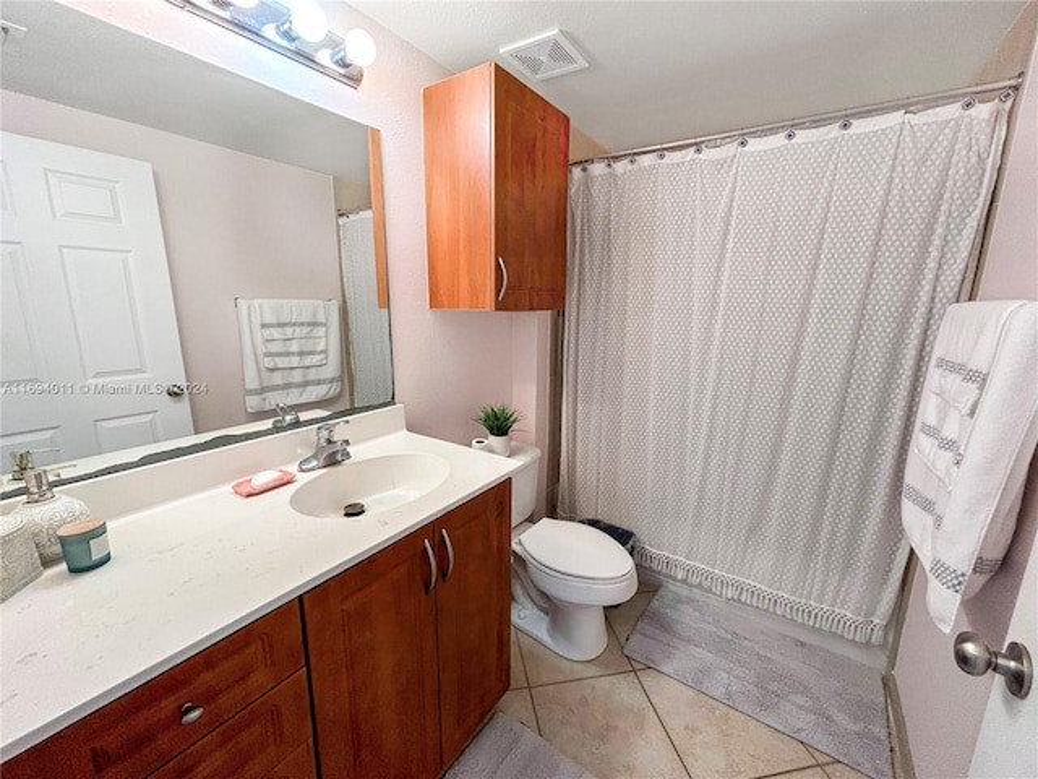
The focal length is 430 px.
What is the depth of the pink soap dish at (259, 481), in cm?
109.7
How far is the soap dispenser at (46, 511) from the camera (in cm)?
77.0
